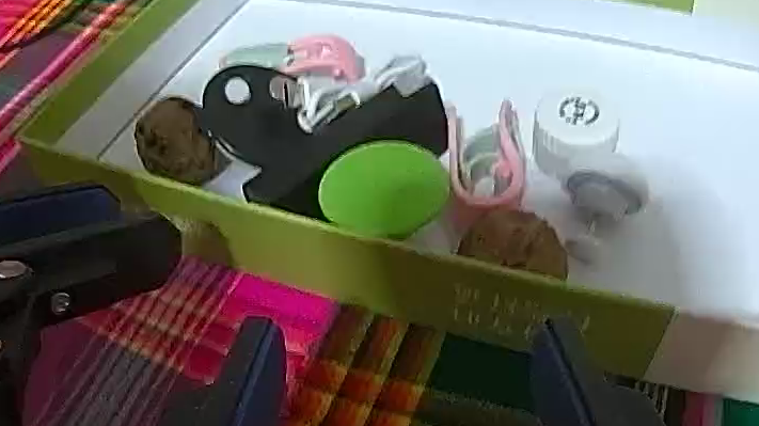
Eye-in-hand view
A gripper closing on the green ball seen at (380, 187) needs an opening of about 3.4 cm.
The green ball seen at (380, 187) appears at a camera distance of 17.0 cm.
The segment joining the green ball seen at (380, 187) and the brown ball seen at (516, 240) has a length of 3.7 cm.
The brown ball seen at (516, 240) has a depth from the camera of 16.2 cm.
